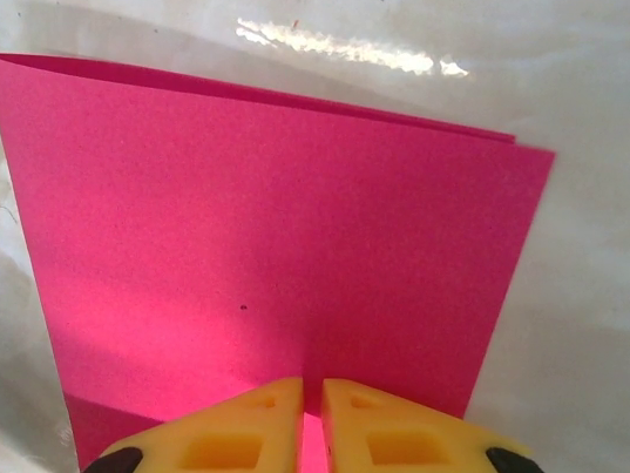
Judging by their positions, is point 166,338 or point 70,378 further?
point 70,378

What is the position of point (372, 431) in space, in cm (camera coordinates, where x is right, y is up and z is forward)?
(0.9, -2.9, 7.0)

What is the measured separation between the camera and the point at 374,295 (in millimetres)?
80

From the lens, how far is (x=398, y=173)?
6.9 centimetres

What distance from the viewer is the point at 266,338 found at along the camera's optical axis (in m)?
0.09

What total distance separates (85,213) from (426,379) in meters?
0.08

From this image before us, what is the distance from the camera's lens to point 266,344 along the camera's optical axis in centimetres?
9.4

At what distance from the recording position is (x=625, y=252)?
6.2 centimetres

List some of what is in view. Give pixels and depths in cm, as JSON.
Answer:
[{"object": "doubled sheet", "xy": [266, 255], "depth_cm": 8.5}]

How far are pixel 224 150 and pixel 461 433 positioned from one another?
5.8 centimetres

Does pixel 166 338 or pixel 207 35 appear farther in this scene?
pixel 166 338

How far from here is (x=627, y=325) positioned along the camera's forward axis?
0.213 feet

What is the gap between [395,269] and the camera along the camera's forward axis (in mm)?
76

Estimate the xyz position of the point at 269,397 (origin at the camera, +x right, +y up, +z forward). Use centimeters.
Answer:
(-0.8, -2.8, 8.1)

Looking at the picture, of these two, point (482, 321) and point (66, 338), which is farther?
point (66, 338)

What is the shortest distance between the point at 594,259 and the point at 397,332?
0.108ft

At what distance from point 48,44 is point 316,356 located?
80 mm

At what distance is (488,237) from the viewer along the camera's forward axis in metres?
0.07
